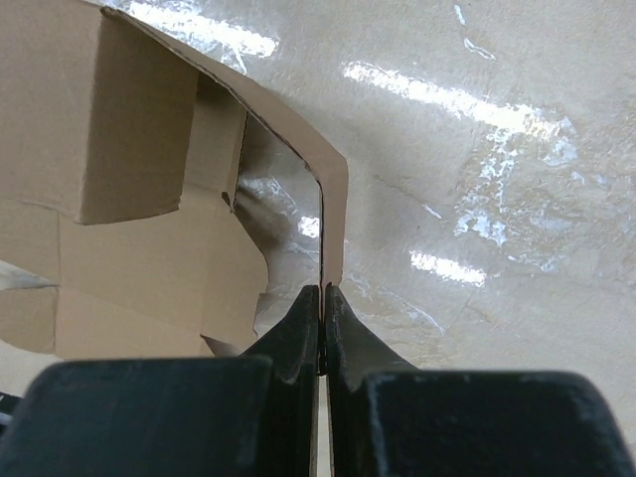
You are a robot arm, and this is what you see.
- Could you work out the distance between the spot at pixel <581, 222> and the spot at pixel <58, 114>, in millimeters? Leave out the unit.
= 240
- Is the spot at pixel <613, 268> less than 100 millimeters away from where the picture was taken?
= no
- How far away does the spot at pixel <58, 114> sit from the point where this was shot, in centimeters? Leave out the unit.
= 10.3
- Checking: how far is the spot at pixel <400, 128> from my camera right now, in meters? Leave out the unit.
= 0.209
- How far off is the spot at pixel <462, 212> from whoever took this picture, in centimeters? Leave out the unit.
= 21.8
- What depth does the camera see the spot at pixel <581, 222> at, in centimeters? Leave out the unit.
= 21.3
